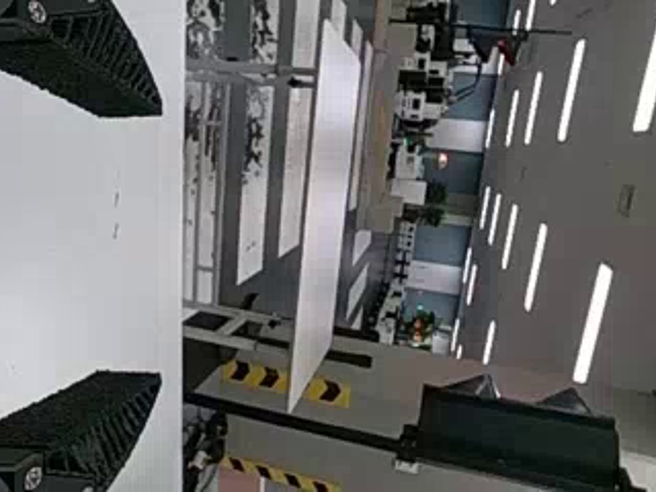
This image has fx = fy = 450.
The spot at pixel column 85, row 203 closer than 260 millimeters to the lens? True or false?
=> False.
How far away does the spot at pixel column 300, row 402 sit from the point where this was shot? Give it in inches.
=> Maybe 105.9 inches.
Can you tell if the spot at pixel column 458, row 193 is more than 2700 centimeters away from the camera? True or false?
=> False.
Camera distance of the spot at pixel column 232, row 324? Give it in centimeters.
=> 180.2 centimeters from the camera.
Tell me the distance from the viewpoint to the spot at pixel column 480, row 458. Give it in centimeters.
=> It's roughly 164.1 centimeters from the lens.
